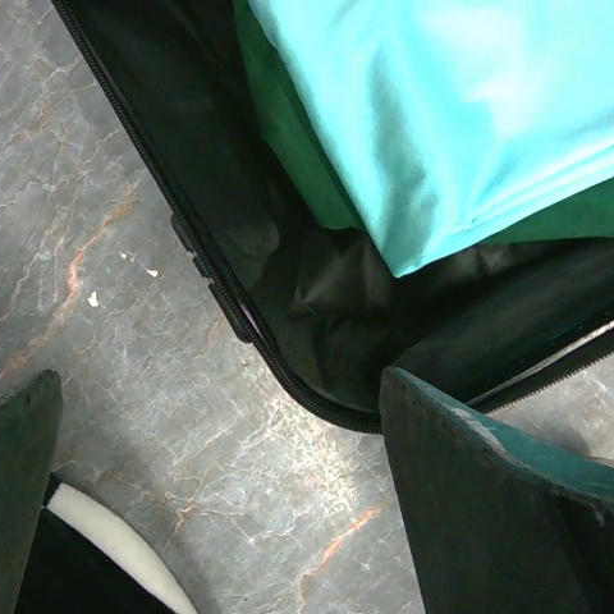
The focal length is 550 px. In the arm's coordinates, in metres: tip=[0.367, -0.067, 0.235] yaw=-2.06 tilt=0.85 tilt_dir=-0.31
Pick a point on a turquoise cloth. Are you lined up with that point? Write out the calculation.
Turquoise cloth: at (485, 102)
Where the gripper would land if lowered vertically: (267, 335)
Error right in the picture ~ 0.102 m
Error up in the picture ~ 0.110 m
Picture right, in the arm's axes = (cos(yaw), sin(yaw)) = (cos(-2.06), sin(-2.06)) = (-0.470, -0.883)
Picture up, in the arm's axes = (-sin(yaw), cos(yaw)) = (0.883, -0.470)
Move = error right * picture right + error up * picture up = 0.102 * (-0.470, -0.883) + 0.110 * (0.883, -0.470) = (0.049, -0.142) m
Goal = tip + move = (0.367, -0.067) + (0.049, -0.142) = (0.416, -0.209) m
Distance to move = sqrt(0.049**2 + (-0.142)**2) = 0.150 m
Lined up (within 0.02 m)? 0.150 >= 0.02, so no
